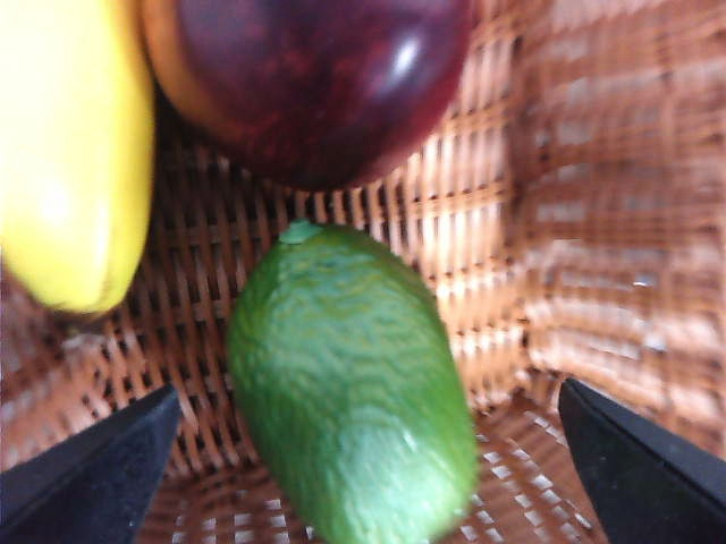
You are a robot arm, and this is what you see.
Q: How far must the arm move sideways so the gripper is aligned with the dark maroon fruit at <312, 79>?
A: Left: 1.1 cm
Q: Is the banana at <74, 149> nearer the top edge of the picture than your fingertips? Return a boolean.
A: True
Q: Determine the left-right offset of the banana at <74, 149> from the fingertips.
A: Left: 6.0 cm
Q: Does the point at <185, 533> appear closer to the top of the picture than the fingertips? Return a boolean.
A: False
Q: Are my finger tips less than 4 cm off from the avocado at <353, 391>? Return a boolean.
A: True
